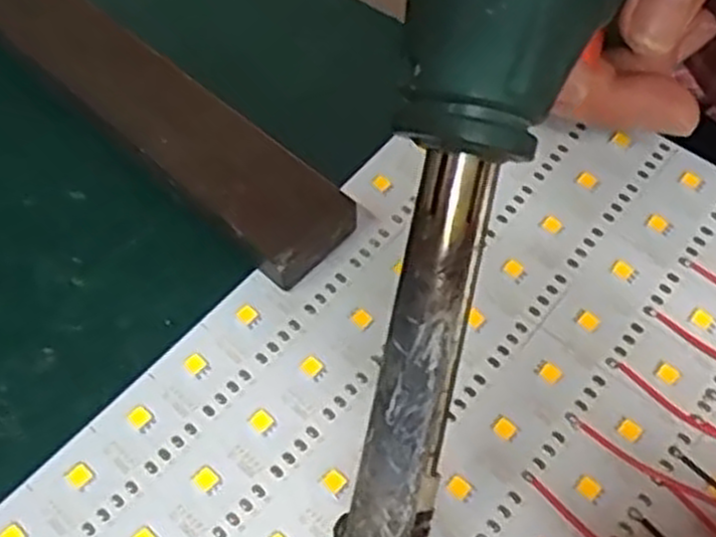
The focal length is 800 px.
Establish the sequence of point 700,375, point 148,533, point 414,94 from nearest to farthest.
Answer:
point 414,94 < point 148,533 < point 700,375

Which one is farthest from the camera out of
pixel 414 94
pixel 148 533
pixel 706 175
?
pixel 706 175

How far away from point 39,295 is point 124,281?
2.5 cm

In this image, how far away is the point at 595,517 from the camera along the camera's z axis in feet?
0.64

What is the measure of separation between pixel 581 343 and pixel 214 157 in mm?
114

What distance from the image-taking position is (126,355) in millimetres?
215

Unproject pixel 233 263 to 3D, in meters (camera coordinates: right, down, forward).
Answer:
(-0.035, -0.001, 0.228)

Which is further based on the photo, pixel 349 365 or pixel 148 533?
pixel 349 365

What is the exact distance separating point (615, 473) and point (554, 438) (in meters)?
0.02

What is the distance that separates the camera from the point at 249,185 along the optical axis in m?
0.22

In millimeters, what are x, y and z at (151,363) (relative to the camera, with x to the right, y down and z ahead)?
(-55, 25, 213)

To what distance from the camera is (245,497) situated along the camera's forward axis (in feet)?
0.64

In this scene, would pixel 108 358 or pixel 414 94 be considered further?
pixel 108 358

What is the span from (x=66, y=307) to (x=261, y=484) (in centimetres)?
7.5

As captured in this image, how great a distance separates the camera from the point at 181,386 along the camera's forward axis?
8.29 inches

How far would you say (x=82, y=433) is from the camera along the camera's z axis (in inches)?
7.97

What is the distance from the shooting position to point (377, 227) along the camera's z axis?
23.6cm

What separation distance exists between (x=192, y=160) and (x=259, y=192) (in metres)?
0.02

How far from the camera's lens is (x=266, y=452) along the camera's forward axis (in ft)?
0.66

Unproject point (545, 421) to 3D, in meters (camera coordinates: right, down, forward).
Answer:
(0.047, 0.039, 0.207)

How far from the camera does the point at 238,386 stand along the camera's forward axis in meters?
0.21

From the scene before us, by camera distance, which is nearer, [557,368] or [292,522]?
[292,522]

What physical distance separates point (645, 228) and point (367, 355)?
8.9cm
